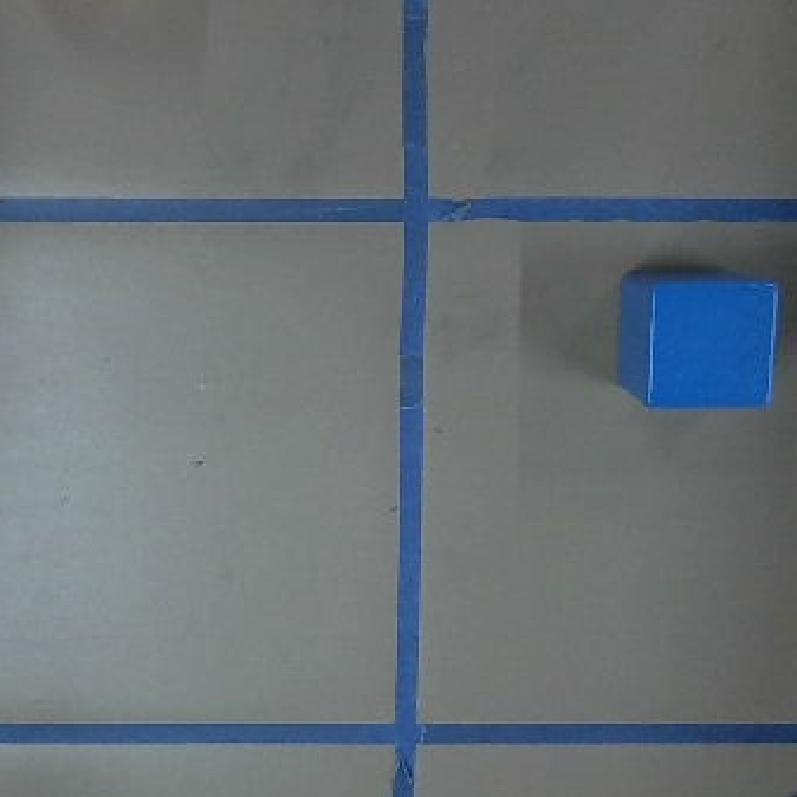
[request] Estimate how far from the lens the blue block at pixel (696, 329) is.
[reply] Depth: 42.2 centimetres.
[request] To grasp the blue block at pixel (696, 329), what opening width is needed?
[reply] Probably around 6.0 centimetres.
